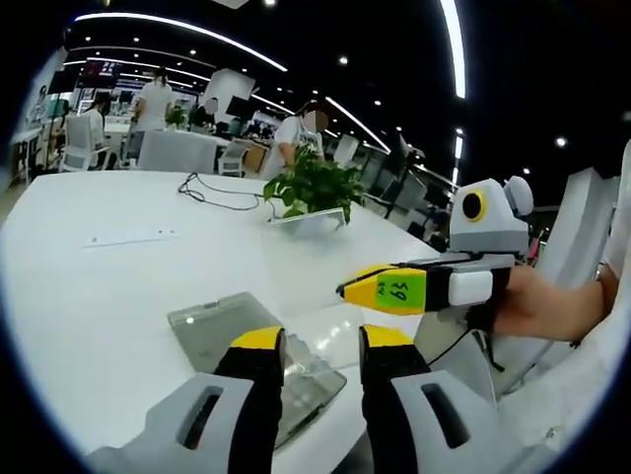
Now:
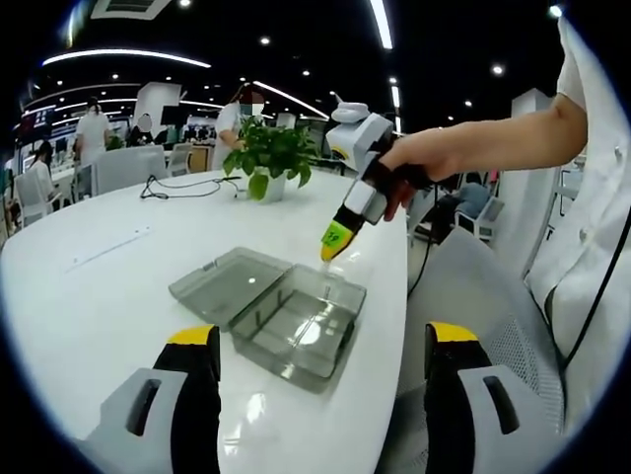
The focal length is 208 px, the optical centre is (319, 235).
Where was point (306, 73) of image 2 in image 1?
[377, 103]
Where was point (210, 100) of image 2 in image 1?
[280, 102]
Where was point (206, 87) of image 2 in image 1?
[279, 89]
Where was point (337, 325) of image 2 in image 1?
[309, 400]
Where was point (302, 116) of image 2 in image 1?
[365, 143]
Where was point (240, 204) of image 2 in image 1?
[270, 233]
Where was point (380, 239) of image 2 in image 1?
hidden
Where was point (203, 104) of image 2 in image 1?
[273, 104]
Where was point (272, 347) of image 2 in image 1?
hidden
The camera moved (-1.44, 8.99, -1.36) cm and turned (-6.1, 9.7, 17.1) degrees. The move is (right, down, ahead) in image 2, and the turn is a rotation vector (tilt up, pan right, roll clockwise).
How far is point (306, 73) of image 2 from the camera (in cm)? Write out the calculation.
Match in image 1: (377, 103)
Lens distortion: too large to triangulate
Depth ≈ 346.8 cm
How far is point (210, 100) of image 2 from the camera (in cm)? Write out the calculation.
Match in image 1: (280, 102)
Lens distortion: too large to triangulate
Depth ≈ 408.1 cm
